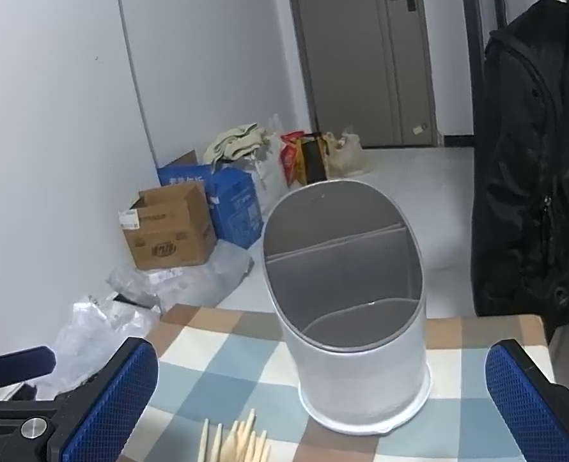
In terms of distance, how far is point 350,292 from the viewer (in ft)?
0.973

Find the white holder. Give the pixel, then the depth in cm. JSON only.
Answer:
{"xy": [352, 360], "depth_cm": 24.1}

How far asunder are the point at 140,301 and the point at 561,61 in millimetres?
1252

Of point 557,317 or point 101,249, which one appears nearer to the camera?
point 557,317

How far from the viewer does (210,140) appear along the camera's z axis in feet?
5.820

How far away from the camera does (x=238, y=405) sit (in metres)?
0.343

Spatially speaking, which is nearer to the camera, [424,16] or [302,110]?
[424,16]

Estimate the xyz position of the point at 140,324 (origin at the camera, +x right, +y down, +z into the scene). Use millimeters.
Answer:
(-444, 284, 1131)

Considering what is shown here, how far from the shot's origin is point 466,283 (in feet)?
3.541

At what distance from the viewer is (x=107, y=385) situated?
0.084 m

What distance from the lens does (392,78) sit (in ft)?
7.590

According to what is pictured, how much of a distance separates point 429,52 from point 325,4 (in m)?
0.749

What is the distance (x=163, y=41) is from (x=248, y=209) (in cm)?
79.0

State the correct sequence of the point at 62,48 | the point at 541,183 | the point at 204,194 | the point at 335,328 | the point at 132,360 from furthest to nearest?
the point at 204,194 > the point at 62,48 > the point at 541,183 > the point at 335,328 > the point at 132,360

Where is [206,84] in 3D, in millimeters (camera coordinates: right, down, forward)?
(-375, -679, 1724)

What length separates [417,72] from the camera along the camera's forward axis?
2.226m

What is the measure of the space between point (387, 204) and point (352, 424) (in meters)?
0.175

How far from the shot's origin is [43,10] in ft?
2.973
